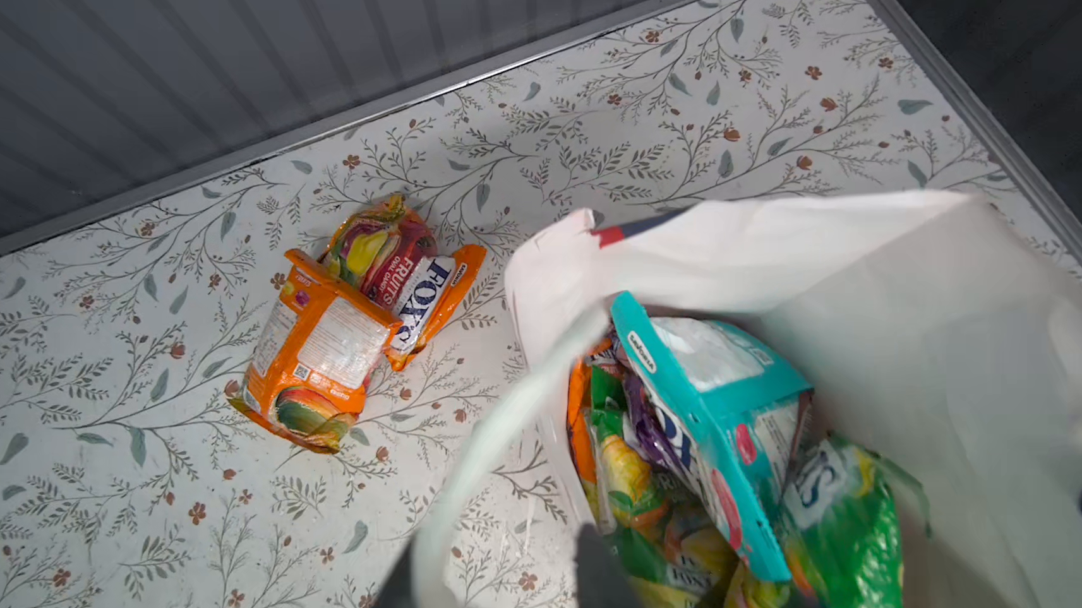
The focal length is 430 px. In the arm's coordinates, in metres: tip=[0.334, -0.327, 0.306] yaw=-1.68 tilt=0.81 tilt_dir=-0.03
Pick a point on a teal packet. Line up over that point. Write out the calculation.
Teal packet: at (708, 429)
Going straight down, the gripper lands at: (525, 493)
Error right in the image ≈ 0.092 m
Error up in the image ≈ 0.033 m
Image right, in the arm's axes = (cos(yaw), sin(yaw)) = (cos(-1.68), sin(-1.68)) = (-0.109, -0.994)
Image up, in the arm's axes = (-sin(yaw), cos(yaw)) = (0.994, -0.109)
Move = error right · image right + error up · image up = 0.092 · (-0.109, -0.994) + 0.033 · (0.994, -0.109) = (0.023, -0.095) m
New position = tip + move = (0.334, -0.327) + (0.023, -0.095) = (0.357, -0.422) m
Distance to move = √(0.023² + (-0.095)²) = 0.098 m
Lined up before moving (within 0.02 m)? 0.098 ≥ 0.02, so no
